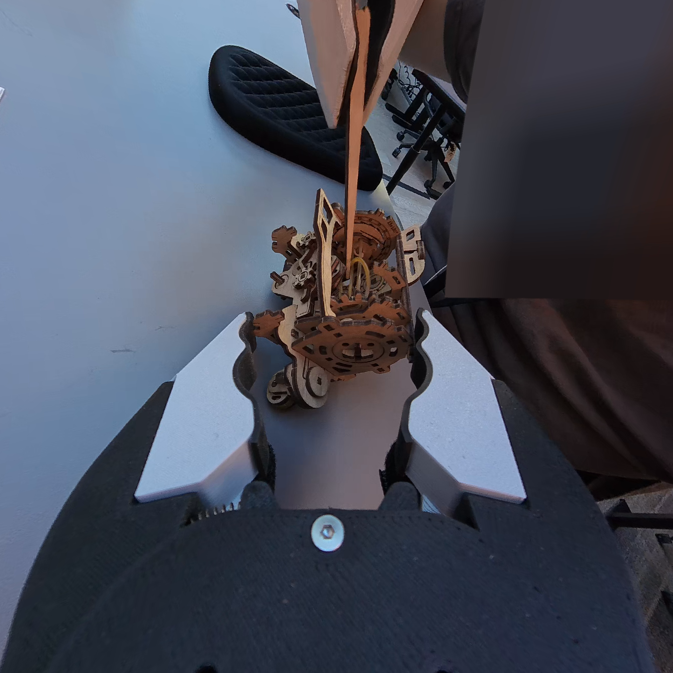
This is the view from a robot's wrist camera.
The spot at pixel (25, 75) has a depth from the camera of 16.1 cm.
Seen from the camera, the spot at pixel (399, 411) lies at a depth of 19.7 cm.
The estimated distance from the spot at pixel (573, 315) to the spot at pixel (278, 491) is 24.3 cm.
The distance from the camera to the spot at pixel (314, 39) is 10.6 cm.
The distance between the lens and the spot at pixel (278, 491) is 13.5 cm.
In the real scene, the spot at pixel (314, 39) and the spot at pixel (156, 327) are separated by 13.8 cm, point to point.
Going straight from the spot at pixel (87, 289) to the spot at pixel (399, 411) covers 18.7 cm.
